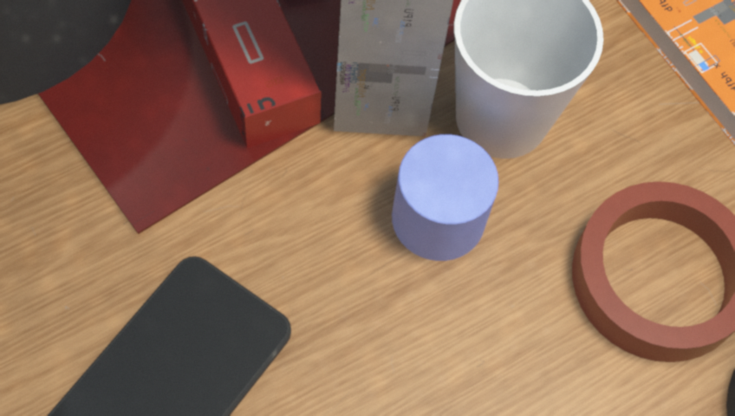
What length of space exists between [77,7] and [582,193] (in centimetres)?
31.1

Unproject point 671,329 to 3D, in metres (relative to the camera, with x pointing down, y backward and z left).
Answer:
(0.066, -0.646, -0.165)

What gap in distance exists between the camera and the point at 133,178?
69.1 cm

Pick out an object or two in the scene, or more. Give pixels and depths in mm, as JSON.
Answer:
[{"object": "cup", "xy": [523, 61], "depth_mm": 715}, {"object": "cylinder", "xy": [444, 197], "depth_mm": 642}]

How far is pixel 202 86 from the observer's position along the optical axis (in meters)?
0.720

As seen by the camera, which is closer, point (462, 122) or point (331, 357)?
point (331, 357)

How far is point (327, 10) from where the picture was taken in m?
0.748

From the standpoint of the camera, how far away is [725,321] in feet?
2.131

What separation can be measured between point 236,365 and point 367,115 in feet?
0.538

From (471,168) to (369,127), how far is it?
0.082 m

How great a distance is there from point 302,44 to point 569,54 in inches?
6.53

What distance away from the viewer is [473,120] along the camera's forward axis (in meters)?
0.681

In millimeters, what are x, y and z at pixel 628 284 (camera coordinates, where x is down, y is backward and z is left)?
(44, -682, -150)

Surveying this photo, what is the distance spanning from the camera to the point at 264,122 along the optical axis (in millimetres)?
684

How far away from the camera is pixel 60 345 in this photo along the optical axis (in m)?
0.648

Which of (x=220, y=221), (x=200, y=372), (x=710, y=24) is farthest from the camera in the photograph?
(x=710, y=24)

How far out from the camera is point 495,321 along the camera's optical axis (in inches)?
26.29

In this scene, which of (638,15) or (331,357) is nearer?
(331,357)
